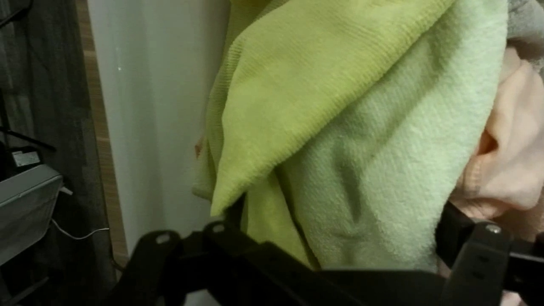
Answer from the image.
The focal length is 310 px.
Prompt: Between point (x=272, y=272) and point (x=118, y=21), what's the distance? Answer in millimetres.
Response: about 145mm

Prompt: What's the z-distance of point (x=31, y=64) from the camera? Answer in millimetres.
Response: about 1531mm

Prompt: Which sits closer to the camera, point (x=92, y=167) or point (x=149, y=274), in this frame?
Response: point (x=149, y=274)

Prompt: What's the distance from my viewpoint to point (x=272, y=272)? Answer in millimetres.
Response: about 85mm

Prompt: Checking: how far is point (x=456, y=216) from point (x=149, y=274)? Answer in millimetres.
Response: about 117mm

Prompt: Which is farther away in this picture, point (x=456, y=216) or point (x=238, y=252)?
Response: point (x=456, y=216)

Prompt: camera to point (x=118, y=21) distance pls
Answer in millimetres.
Response: about 157mm

Prompt: Calculate the distance from point (x=92, y=167) to point (x=31, y=64). Answer in millimetres.
Response: about 576mm

